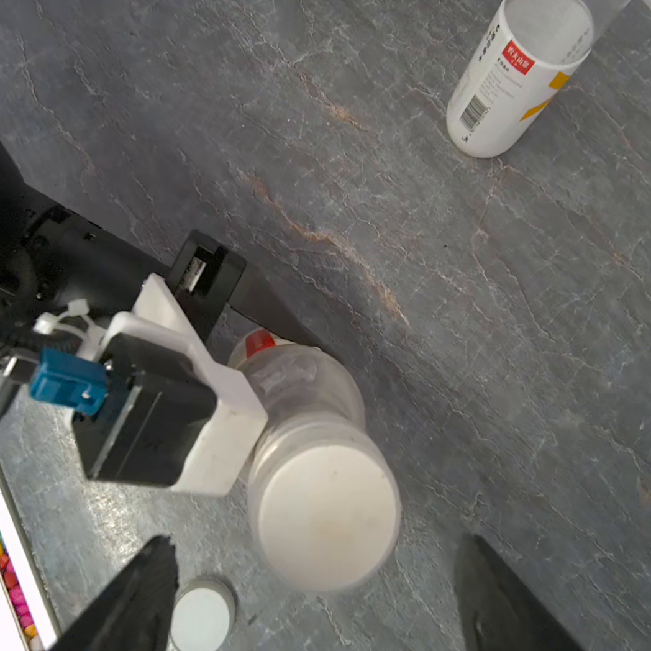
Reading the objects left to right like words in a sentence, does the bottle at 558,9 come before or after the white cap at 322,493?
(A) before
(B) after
B

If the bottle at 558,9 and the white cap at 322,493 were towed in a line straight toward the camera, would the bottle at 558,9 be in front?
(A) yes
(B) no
B

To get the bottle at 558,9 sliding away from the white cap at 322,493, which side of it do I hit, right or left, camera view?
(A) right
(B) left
B

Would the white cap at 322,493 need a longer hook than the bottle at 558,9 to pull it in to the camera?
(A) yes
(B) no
B

